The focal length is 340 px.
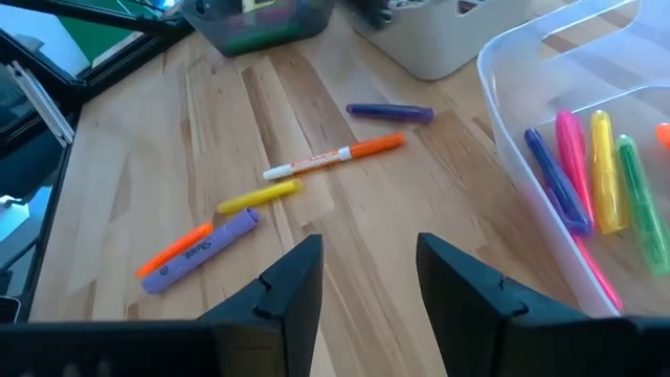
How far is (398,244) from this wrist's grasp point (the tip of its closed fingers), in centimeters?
14.0

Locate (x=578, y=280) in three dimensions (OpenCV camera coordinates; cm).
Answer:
(12.7, 4.9, 18.0)

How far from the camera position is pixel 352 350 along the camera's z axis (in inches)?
8.61

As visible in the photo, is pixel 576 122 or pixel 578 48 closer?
pixel 576 122

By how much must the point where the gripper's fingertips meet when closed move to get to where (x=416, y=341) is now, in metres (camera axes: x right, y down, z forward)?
(0.035, 0.075, 0.098)

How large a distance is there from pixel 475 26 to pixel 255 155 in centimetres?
23.7

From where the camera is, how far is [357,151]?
297mm

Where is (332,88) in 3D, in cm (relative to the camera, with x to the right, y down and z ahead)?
(-0.9, -10.8, 36.6)

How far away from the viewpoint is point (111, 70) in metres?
0.61

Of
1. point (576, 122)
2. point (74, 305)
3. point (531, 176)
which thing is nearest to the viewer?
point (531, 176)

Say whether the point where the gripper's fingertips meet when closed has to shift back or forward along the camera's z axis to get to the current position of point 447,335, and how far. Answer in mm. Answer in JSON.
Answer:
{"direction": "back", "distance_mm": 27}

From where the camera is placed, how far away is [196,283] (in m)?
0.30

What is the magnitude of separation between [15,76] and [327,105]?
55.2 centimetres

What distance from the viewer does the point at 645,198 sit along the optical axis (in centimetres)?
19.4

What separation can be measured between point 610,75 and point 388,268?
0.21 meters

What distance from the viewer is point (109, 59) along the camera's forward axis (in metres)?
0.64

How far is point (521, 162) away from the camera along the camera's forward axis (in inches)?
7.25

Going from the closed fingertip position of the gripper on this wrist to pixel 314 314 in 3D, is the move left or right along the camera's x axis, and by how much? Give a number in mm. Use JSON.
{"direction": "left", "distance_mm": 17}

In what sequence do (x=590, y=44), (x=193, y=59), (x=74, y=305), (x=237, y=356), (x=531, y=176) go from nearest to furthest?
1. (x=237, y=356)
2. (x=531, y=176)
3. (x=590, y=44)
4. (x=74, y=305)
5. (x=193, y=59)

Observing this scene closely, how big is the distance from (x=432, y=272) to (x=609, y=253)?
16.4 cm

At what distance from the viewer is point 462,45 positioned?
0.29 metres

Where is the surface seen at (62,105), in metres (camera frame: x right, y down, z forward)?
(-0.500, -0.151, 0.604)

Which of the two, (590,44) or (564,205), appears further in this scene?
(590,44)

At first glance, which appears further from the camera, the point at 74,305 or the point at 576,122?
the point at 74,305

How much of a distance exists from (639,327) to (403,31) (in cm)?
28.4

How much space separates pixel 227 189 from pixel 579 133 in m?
0.30

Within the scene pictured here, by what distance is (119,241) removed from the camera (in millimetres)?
373
